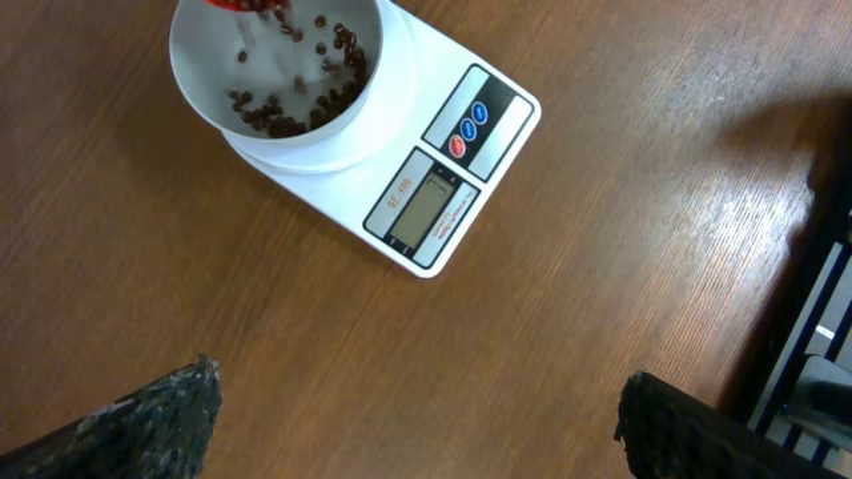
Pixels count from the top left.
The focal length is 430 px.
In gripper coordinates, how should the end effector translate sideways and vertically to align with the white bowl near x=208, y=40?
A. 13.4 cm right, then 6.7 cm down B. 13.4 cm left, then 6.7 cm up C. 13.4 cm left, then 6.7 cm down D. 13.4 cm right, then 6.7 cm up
B
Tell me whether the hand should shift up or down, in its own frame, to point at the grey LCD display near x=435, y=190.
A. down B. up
A
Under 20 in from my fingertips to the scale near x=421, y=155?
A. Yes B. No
A
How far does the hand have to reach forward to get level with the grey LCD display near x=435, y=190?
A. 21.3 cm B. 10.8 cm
A
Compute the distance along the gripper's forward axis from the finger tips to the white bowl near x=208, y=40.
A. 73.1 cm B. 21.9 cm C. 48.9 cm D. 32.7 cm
B
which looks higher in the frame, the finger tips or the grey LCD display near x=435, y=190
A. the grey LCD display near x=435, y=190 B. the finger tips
A
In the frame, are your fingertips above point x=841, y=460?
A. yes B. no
A
